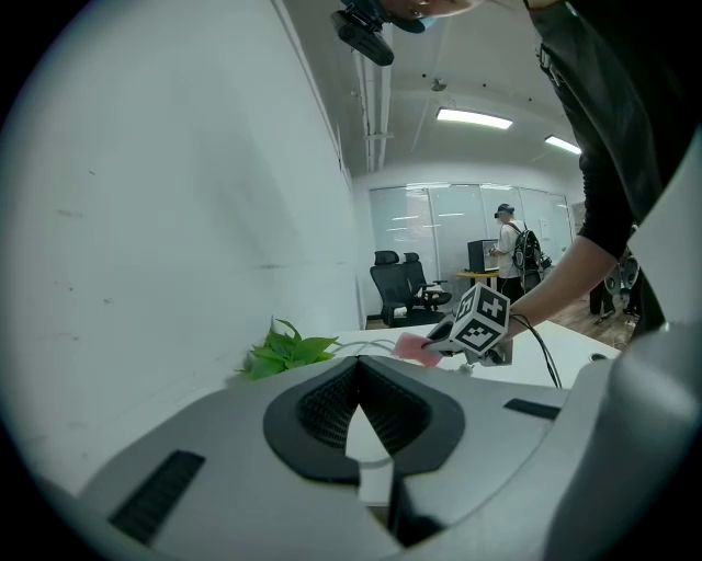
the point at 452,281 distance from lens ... 281.7 centimeters
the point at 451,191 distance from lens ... 261.2 centimeters
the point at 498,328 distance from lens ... 18.2 centimeters
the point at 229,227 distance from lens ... 24.4 centimeters
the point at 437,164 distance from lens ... 255.7 centimeters
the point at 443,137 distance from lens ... 240.8 centimeters
